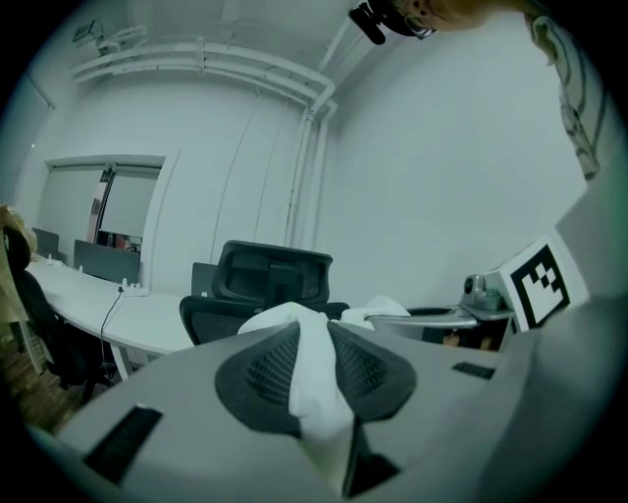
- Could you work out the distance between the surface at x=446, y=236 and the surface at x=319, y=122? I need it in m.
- Around 1.697 m.
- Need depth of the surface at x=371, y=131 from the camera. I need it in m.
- Around 1.039 m.
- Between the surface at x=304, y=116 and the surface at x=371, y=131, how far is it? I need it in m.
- Around 0.698 m.
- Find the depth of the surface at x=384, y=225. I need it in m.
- Around 0.900 m.
